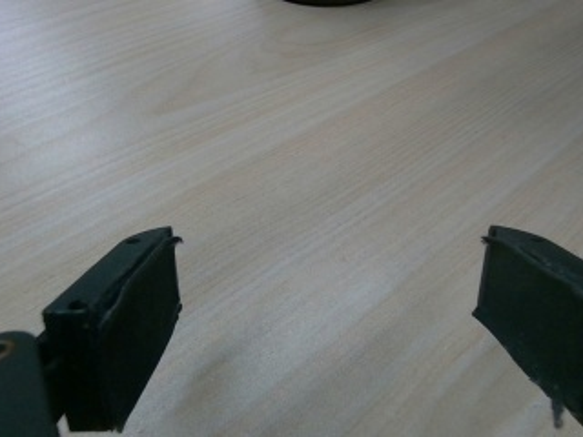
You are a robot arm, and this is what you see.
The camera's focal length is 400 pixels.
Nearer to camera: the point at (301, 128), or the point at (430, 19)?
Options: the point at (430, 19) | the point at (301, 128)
the point at (301, 128)
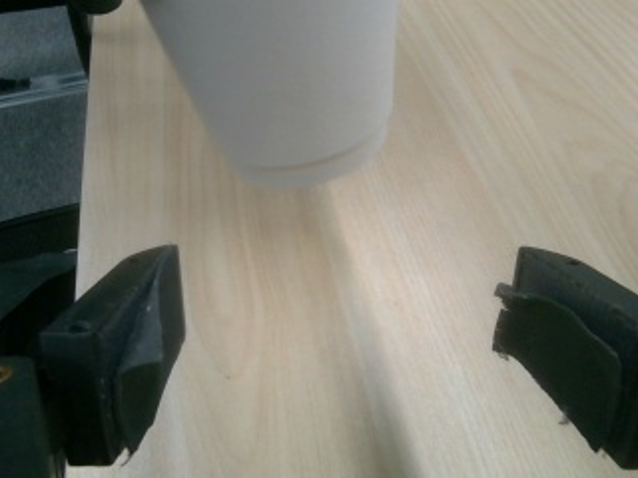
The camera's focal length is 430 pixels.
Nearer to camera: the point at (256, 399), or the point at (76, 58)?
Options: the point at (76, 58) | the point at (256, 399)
the point at (256, 399)
